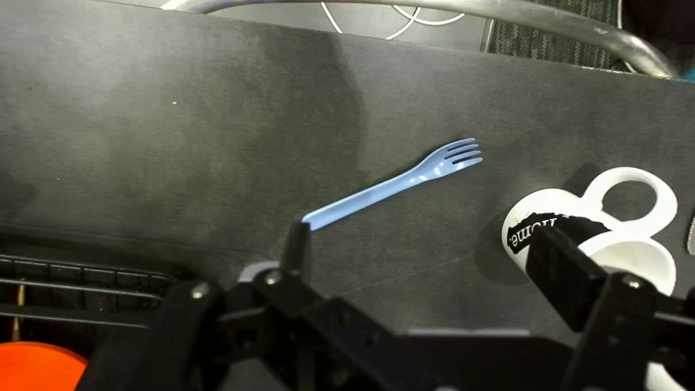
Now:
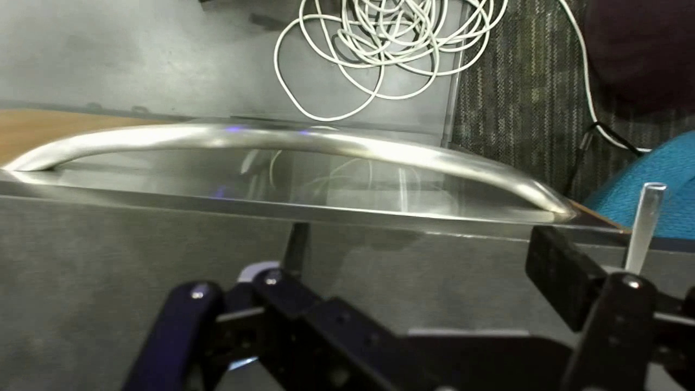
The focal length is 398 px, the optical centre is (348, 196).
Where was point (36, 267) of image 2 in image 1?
[224, 90]
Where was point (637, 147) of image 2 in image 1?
hidden
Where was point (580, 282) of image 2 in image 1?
on the gripper
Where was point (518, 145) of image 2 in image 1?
hidden
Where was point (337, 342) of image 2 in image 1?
on the gripper
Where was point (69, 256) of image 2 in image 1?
[256, 79]
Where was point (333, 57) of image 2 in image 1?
out of view
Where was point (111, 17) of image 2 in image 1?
out of view
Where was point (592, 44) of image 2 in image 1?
out of view
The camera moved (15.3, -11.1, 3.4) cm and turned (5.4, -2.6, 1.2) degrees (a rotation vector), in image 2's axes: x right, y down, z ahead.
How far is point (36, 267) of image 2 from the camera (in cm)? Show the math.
In image 1: (224, 90)
Lens distortion: small
Corrected for the turn = (224, 90) rotated by (-5.4, 2.6, -1.2) degrees = (244, 133)
Parallax in x = 244 − 36 = 208 px
Pixels from centre = 244 − 348 = -104 px
Depth = (focal length × move right − pixels from centre × move ahead) ÷ parallax = (398 × 15.3 − (-104) × 3.4) ÷ 208 = (6089.4 − (-353.6)) ÷ 208 = 6443 ÷ 208 = 31.0 cm
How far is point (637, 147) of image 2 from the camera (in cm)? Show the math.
In image 1: hidden, so can't triangulate
Depth ≈ 119.4 cm
